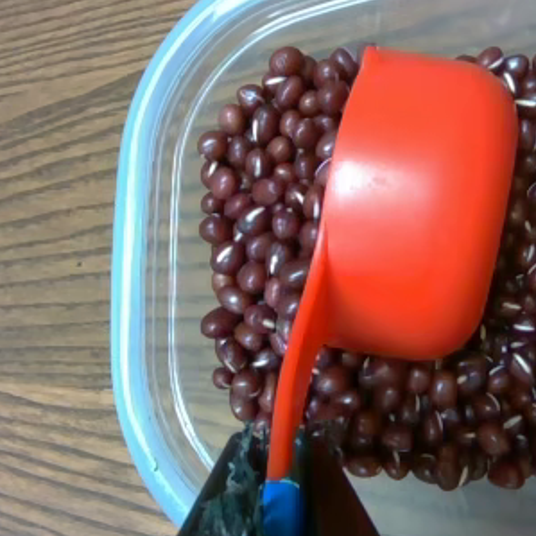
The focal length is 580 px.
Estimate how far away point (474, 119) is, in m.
0.101
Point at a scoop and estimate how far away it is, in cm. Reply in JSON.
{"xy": [397, 289], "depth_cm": 10.1}
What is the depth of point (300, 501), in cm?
7.2
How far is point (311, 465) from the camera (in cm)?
7.9
